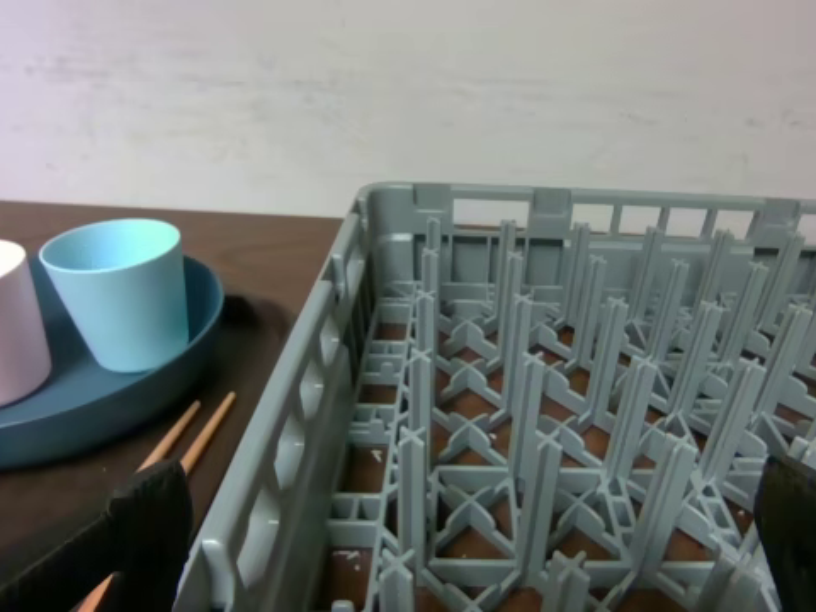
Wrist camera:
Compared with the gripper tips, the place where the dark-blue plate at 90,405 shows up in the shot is higher.
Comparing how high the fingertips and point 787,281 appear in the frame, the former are lower.
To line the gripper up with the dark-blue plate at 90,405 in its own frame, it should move 198 millimetres left and 92 millimetres down.
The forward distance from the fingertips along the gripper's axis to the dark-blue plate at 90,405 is 160 millimetres.
